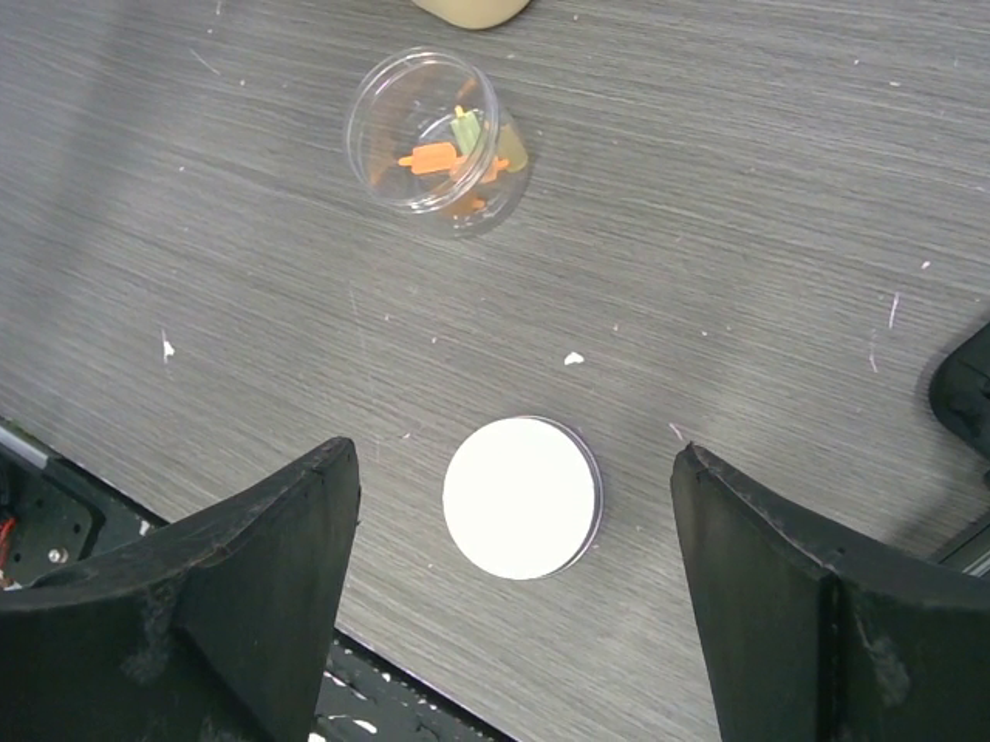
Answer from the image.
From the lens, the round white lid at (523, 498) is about 341 mm away.
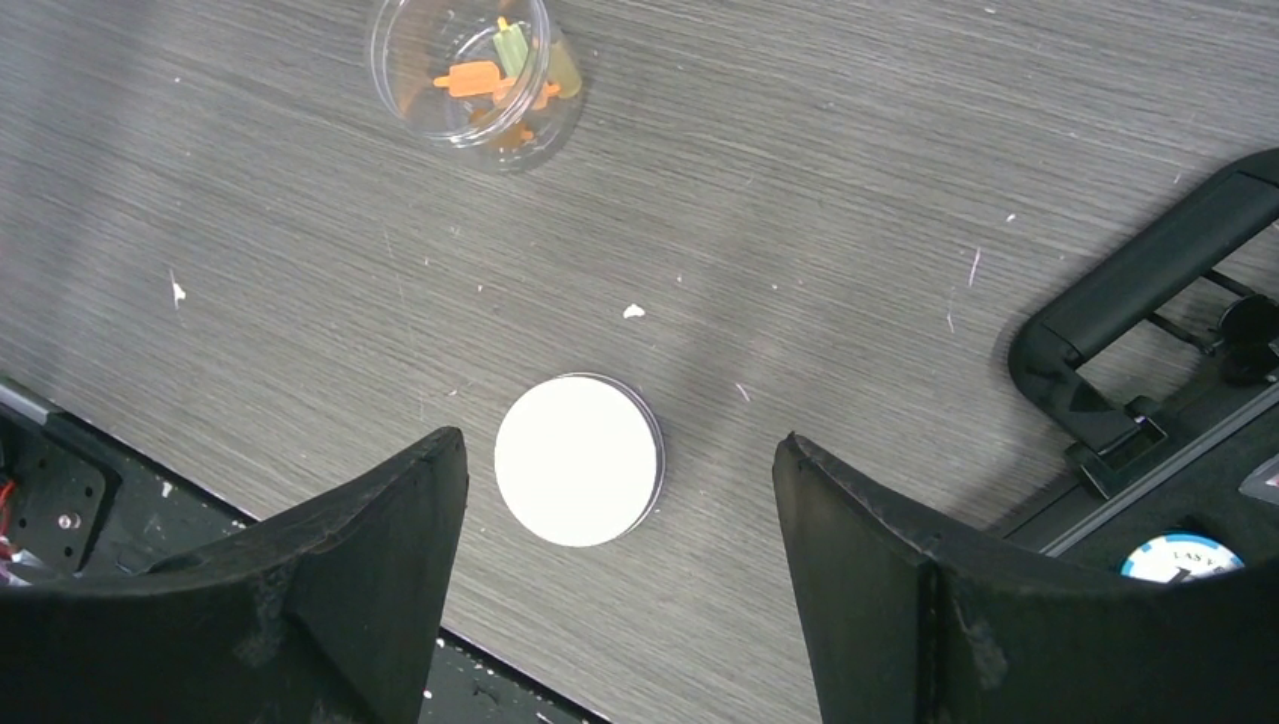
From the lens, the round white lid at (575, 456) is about 313 mm away.
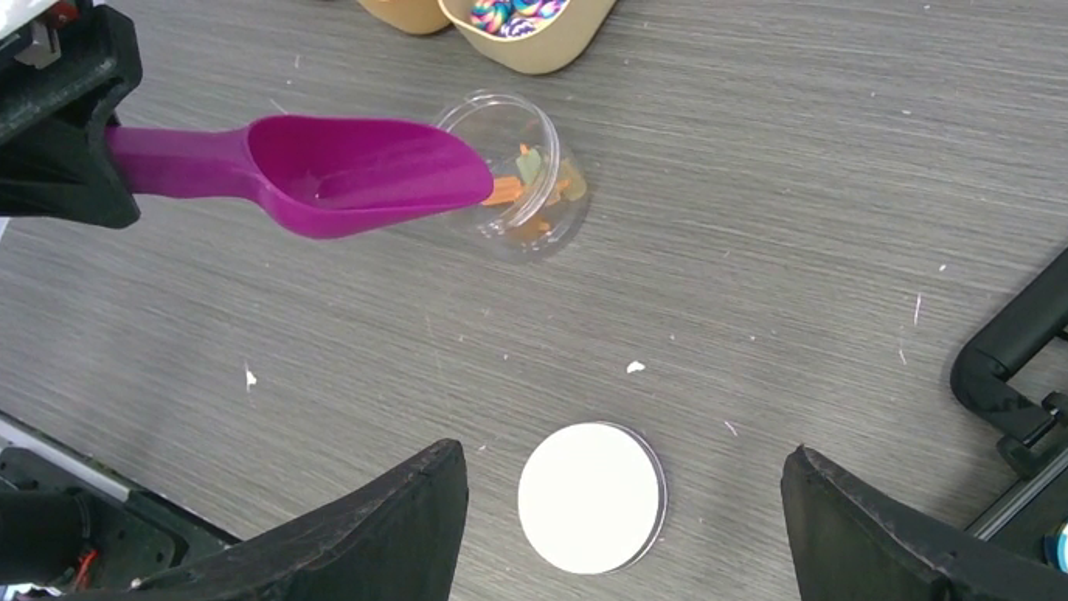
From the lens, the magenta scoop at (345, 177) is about 335 mm away.
